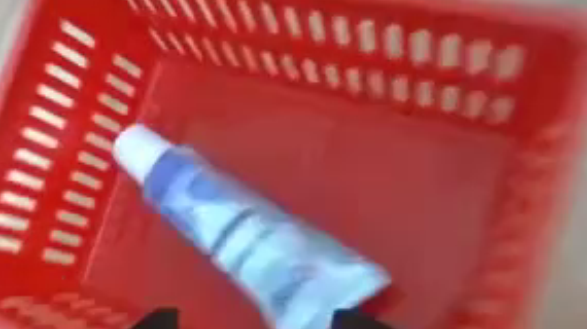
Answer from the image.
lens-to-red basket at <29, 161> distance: 7.9 inches.
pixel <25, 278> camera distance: 7.9 inches.
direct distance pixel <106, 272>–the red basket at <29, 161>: 1.9 inches.
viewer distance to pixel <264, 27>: 7.5 inches.
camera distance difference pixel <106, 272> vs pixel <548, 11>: 2.8 inches.
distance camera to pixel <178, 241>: 8.6 inches.
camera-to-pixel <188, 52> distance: 8.8 inches.
